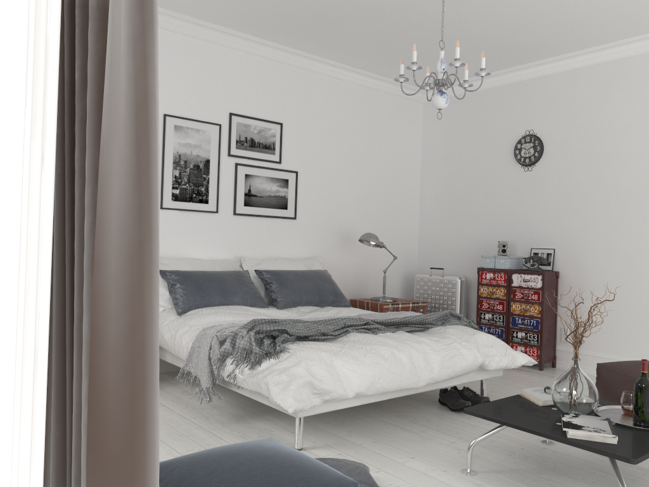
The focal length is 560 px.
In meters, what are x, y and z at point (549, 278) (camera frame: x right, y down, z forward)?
(2.15, 0.34, 5.36)

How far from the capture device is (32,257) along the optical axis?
0.59 metres

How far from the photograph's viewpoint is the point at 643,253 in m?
4.89

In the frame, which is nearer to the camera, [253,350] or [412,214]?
[253,350]

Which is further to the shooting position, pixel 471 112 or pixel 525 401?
pixel 471 112

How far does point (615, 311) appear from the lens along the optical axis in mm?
5058

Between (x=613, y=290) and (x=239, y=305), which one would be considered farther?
(x=613, y=290)

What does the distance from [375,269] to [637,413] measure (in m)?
3.92

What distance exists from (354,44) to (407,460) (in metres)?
3.88

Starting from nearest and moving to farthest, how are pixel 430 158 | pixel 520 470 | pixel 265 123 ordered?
pixel 520 470, pixel 265 123, pixel 430 158

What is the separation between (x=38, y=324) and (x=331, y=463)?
214 centimetres

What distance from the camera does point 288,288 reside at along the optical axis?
4.86 m

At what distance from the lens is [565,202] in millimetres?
5453

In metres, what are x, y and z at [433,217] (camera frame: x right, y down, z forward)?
(1.30, -0.31, 6.71)

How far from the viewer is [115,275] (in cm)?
70

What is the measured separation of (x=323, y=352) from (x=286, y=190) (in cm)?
277

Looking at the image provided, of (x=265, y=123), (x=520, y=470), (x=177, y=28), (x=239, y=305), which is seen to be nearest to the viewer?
(x=520, y=470)

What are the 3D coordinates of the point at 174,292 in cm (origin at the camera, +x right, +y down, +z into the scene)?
(-115, 37, 431)

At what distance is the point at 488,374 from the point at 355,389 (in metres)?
1.37

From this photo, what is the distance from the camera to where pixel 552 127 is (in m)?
5.57

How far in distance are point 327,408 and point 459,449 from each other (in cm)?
78

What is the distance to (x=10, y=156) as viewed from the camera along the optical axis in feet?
1.74

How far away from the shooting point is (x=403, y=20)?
15.6 feet
